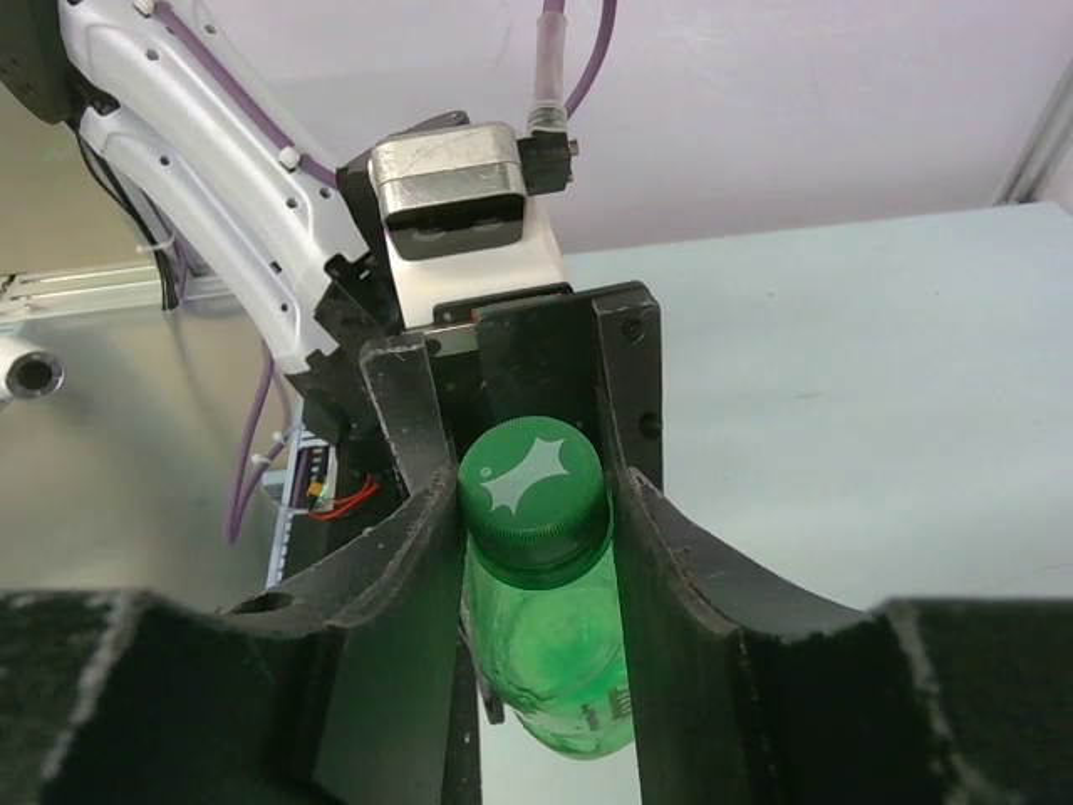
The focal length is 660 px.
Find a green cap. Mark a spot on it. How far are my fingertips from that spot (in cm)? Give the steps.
Where the fingertips would meet: at (538, 480), depth ~ 14.9 cm
Green cap: at (530, 477), depth ~ 13.0 cm
Ahead = object depth - fingertip depth = 13.0 - 14.9 = -1.9 cm
Right of the fingertips ~ -0.1 cm
Down from the fingertips ~ -0.3 cm
Total distance = sqrt(ahead**2 + right**2 + down**2) = sqrt((-1.9)**2 + (-0.1)**2 + (-0.3)**2) = 1.9 cm
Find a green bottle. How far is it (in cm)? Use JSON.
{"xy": [545, 621], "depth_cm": 15.1}
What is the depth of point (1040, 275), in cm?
68.1
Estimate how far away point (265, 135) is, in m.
0.333
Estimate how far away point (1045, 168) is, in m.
0.761
